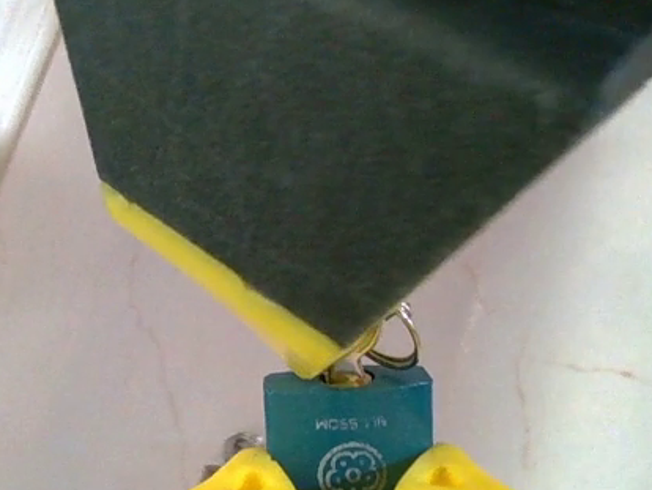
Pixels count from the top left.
Please tell me the depth of the point at (649, 199) as seen from the camera. Report lengths in cm. Number only.
19.9
Please tell me the depth of the point at (262, 454) as seen from the camera. Report lengths in cm. Number only.
8.4
Please tell me the depth of the point at (148, 224) as seen from the camera. Report lengths in cm. Number only.
7.3
Please tell me the depth of the point at (526, 292) as seen from the camera. Report lengths in cm. Number only.
21.6
Please tell me the depth of the point at (11, 416) as seen from the camera. Report lengths in cm. Number only.
40.3
Please tell me the depth of the point at (649, 246) as seen from the camera. Report lengths in cm. Number only.
19.5
